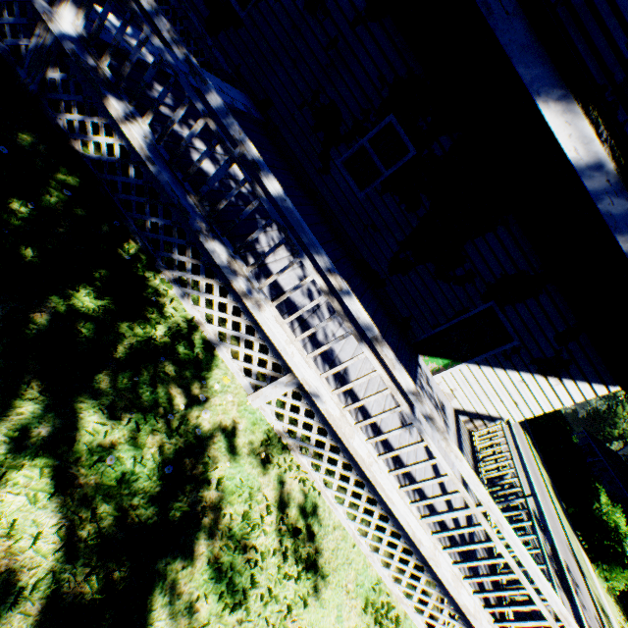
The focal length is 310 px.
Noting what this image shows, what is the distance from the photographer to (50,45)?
12.0 feet

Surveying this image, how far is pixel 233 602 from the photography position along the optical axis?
9.79 ft

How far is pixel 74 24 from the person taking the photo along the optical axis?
11.8 ft

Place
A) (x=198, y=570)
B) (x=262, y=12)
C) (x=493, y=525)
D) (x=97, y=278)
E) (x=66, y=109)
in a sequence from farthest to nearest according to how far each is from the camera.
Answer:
(x=262, y=12) → (x=493, y=525) → (x=66, y=109) → (x=97, y=278) → (x=198, y=570)

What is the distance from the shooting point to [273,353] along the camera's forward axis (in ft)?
13.5

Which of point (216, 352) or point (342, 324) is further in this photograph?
point (342, 324)

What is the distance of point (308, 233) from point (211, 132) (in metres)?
3.38

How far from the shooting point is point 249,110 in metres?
7.39

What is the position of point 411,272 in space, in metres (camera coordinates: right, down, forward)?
(2.47, -1.06, 7.96)

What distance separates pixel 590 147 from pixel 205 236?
3609 millimetres

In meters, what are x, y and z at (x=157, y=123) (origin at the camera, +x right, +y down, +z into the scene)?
(-2.09, -2.55, 4.19)

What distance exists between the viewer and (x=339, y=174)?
7.80 metres

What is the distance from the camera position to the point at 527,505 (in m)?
6.05

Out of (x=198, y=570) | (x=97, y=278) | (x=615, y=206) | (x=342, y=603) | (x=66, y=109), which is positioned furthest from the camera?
(x=66, y=109)

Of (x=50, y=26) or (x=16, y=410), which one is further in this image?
(x=50, y=26)

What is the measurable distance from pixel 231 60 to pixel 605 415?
108119mm

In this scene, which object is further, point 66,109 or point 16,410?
point 66,109

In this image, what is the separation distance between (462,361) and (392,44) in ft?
24.6

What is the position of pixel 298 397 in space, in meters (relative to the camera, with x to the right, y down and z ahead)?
(-0.26, 1.41, 5.28)

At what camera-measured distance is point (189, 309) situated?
4.32m

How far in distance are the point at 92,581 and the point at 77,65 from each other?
5029 millimetres

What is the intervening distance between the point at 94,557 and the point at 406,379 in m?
3.17

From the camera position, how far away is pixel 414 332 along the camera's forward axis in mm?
8414
